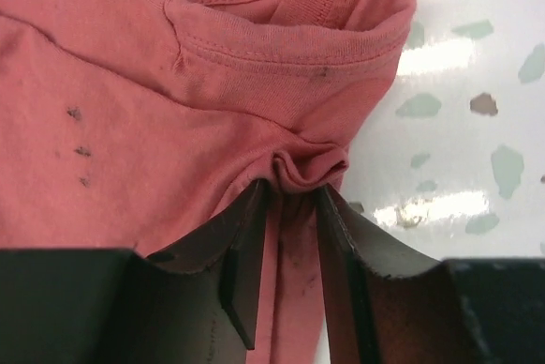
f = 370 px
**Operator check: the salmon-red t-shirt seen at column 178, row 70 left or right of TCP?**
left

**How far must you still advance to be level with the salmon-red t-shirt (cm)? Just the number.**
3

